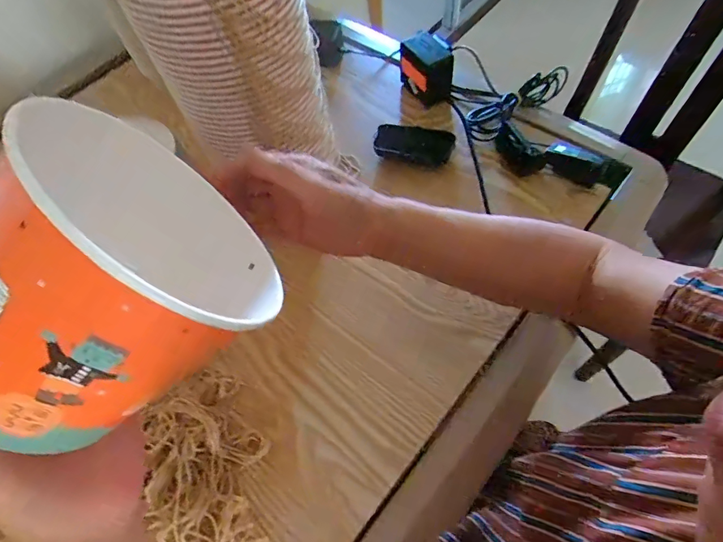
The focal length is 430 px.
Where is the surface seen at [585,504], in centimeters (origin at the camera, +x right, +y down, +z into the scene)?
(16.1, 16.8, 30.7)

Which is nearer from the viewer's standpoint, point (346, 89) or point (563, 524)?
point (563, 524)

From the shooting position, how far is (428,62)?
62.2 cm

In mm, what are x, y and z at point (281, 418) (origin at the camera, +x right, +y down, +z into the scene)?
(-83, 153, 442)

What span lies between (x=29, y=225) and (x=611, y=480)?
14.42 inches

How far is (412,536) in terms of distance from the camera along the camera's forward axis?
0.388 m

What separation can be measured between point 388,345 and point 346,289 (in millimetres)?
84

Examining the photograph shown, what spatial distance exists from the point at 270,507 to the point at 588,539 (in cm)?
26.8

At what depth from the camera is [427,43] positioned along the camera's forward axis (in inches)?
24.49

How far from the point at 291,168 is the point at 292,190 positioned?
0.020 m

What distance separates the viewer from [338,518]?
396 millimetres

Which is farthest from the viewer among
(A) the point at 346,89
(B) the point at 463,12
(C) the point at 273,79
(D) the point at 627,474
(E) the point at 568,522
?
(B) the point at 463,12

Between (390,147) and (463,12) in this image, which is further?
(463,12)

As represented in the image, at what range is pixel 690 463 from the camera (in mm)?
250

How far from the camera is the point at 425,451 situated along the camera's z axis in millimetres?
425

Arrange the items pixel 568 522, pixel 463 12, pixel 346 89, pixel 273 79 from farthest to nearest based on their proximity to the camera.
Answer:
pixel 463 12, pixel 346 89, pixel 273 79, pixel 568 522

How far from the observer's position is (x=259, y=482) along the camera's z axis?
411 mm

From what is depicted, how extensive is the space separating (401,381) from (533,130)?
403mm

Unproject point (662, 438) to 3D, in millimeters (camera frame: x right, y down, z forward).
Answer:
(206, 115, 293)

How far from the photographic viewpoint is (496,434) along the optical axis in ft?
1.402

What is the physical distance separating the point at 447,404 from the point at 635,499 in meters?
0.195

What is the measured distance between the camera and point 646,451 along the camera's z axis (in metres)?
0.294

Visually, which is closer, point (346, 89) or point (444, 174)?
point (444, 174)
